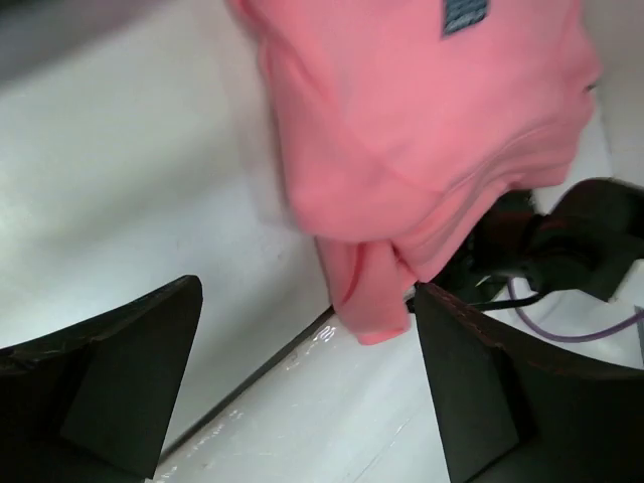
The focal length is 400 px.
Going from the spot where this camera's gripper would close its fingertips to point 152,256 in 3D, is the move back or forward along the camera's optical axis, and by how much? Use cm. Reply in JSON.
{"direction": "forward", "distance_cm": 9.7}

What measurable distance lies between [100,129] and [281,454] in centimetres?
26.1

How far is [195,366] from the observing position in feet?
0.871

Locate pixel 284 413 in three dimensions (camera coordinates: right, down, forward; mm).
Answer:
(-29, 129, 303)

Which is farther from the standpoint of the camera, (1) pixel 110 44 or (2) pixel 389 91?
(2) pixel 389 91

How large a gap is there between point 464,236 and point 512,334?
0.954 feet

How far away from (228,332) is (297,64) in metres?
0.180

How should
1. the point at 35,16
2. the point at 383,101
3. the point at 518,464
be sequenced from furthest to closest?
1. the point at 383,101
2. the point at 35,16
3. the point at 518,464

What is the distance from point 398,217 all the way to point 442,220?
53 mm

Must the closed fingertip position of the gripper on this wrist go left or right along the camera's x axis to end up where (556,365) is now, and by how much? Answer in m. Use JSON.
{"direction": "right", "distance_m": 0.049}

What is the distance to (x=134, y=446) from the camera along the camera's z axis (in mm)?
100

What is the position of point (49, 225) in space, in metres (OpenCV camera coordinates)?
(-0.150, -0.011, 0.216)

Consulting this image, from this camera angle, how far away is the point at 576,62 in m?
0.398

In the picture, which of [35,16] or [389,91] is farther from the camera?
[389,91]

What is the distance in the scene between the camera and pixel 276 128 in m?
0.285

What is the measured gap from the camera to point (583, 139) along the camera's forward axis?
0.514m

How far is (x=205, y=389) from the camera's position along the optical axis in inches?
10.66

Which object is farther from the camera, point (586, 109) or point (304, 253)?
point (586, 109)

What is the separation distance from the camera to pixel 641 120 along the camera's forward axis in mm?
504

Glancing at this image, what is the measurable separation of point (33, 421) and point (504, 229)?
368 millimetres

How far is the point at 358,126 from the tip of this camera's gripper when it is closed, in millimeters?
147

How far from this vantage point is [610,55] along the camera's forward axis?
491 mm

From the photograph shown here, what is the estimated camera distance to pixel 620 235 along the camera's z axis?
0.272 meters

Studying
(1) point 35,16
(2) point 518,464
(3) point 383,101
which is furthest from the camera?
(3) point 383,101

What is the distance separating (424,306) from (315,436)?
23.1 cm

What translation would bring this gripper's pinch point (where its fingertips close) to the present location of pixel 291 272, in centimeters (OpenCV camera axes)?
(-1.7, 0.4, 15.1)

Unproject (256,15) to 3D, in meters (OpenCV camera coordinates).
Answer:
(-0.039, -0.137, 0.233)
